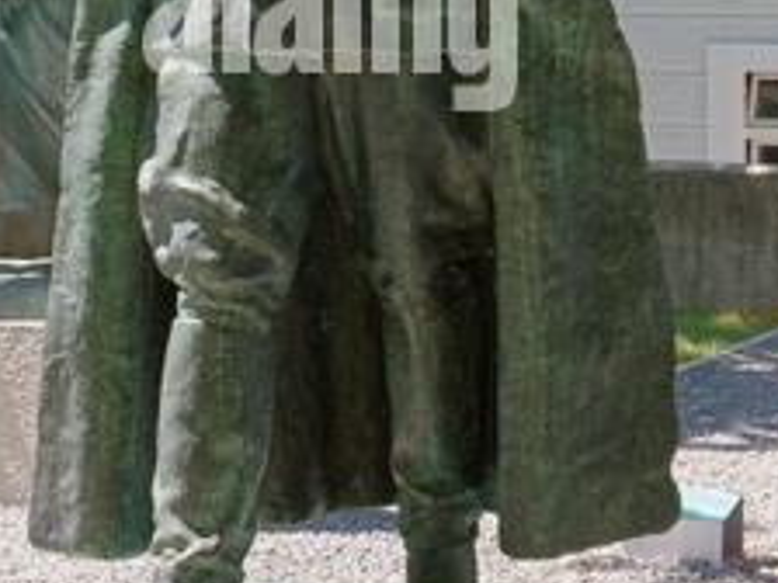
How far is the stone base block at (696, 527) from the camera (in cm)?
753.9
